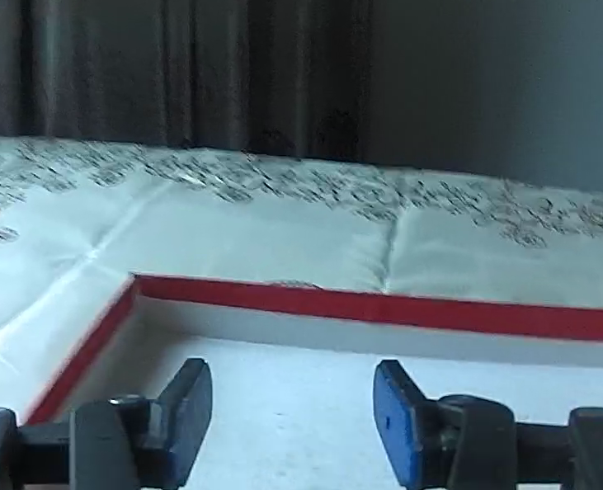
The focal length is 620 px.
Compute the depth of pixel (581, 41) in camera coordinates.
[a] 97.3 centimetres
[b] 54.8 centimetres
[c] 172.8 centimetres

a

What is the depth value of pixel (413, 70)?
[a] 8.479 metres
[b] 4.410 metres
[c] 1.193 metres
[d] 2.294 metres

c

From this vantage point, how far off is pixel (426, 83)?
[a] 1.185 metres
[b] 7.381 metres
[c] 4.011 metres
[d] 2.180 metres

a

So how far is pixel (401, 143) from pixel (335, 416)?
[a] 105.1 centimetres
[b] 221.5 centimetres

a

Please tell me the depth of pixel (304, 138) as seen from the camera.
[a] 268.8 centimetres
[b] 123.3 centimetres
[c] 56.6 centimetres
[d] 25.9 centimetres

b

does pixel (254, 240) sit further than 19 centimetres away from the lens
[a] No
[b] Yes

b

